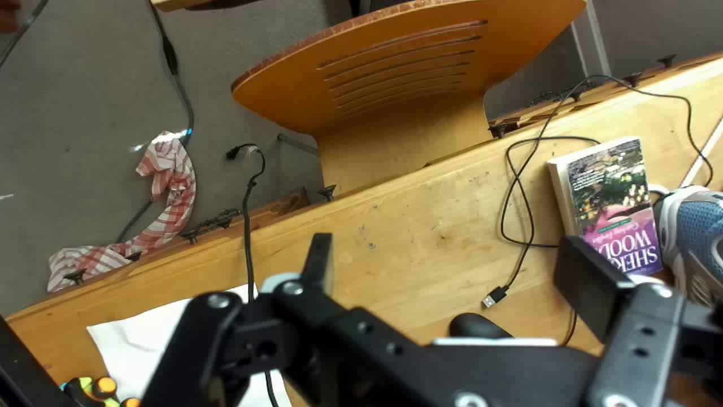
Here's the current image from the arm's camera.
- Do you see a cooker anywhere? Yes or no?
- No.
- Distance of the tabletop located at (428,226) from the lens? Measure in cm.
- 53 cm.
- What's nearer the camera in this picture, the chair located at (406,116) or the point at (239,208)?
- The chair located at (406,116).
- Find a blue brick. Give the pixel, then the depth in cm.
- No blue brick visible.
